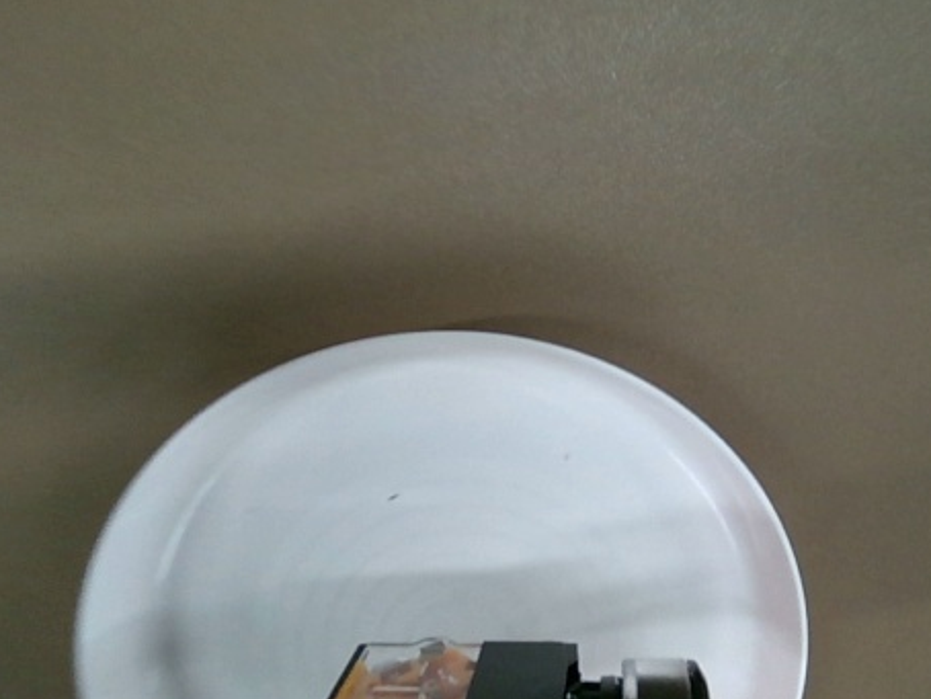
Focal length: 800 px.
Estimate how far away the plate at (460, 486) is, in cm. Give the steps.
True size ≈ 17.2 cm
Edges: (81, 604), (783, 534)
Size in pixels = √((783 - 81)² + (604 - 534)²) = 705 px
Depth = focal length × true size / size in pixels = 800 × 17.2 / 705 = 19.5 cm
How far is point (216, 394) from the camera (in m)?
0.195
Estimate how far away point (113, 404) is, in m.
0.193
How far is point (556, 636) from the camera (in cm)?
21.9
